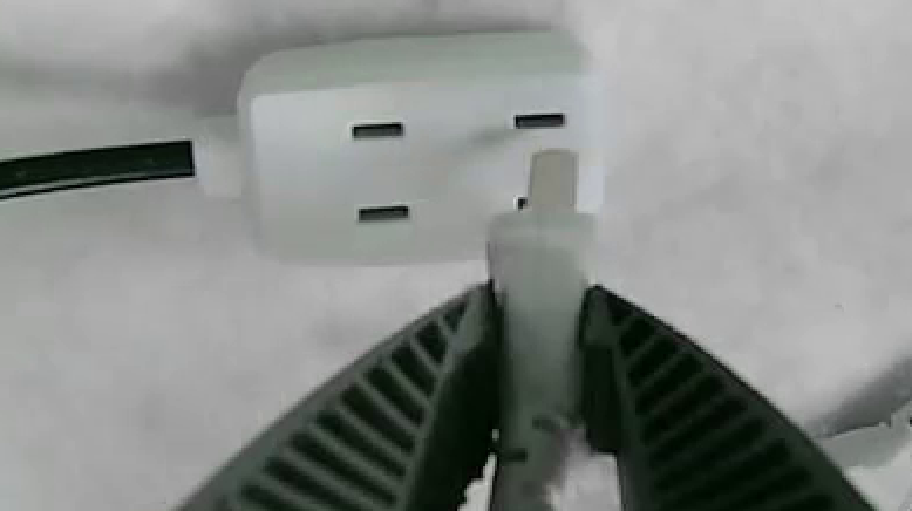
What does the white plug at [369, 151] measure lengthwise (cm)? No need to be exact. Roughly 6 cm.
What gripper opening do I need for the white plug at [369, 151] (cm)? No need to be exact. Roughly 3 cm.
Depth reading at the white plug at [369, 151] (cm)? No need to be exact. Roughly 15 cm.
